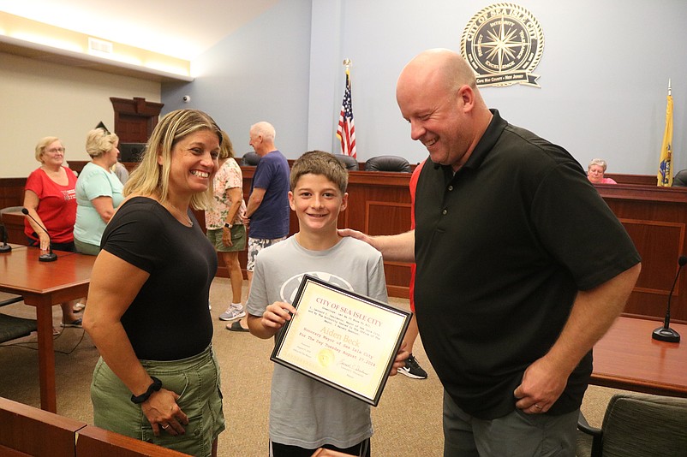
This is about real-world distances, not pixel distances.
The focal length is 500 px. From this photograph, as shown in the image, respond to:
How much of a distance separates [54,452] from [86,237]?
9.05 feet

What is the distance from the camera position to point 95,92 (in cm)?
861

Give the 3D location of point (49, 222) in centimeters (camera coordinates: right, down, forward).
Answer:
(-225, -5, 382)

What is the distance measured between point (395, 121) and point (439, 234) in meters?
6.99

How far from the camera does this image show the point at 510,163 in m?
1.16

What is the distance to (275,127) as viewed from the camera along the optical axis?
885cm

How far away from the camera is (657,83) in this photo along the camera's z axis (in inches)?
268

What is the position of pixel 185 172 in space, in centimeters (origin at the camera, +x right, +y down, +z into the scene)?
(-44, -16, 139)

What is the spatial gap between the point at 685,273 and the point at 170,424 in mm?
4443

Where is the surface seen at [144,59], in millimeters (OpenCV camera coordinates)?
(-3501, -2974, 8789)

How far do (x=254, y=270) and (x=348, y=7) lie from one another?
755cm

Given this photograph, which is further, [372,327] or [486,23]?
[486,23]

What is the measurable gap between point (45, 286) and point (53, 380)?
0.51 meters

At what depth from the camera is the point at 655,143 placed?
22.7 feet

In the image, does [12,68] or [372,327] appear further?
[12,68]

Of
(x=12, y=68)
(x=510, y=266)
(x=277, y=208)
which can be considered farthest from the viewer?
(x=12, y=68)

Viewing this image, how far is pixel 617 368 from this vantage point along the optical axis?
1.76 metres

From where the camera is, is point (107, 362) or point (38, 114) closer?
point (107, 362)

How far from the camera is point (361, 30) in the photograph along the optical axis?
803 centimetres

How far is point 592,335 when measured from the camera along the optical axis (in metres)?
1.09

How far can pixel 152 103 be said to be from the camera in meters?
9.54

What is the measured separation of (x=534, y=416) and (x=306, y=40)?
8.28 m

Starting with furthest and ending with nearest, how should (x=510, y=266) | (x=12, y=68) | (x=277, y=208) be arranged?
(x=12, y=68)
(x=277, y=208)
(x=510, y=266)
